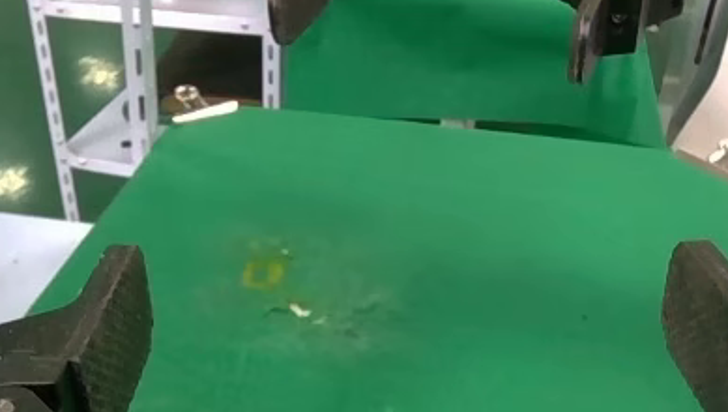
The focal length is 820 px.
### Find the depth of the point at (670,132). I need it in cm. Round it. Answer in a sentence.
The point at (670,132) appears at a camera distance of 196 centimeters.

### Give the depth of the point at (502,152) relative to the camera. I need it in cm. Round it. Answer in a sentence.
In camera coordinates, the point at (502,152) has a depth of 84 centimeters.

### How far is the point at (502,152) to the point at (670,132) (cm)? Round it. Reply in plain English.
Straight-line distance, the point at (502,152) to the point at (670,132): 127 centimeters.

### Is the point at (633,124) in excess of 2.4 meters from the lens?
No

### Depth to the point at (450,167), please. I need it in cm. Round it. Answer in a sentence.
The point at (450,167) lies at roughly 81 centimeters from the camera.

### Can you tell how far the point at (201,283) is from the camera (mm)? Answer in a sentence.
From the viewpoint of this photo, the point at (201,283) is 635 millimeters away.

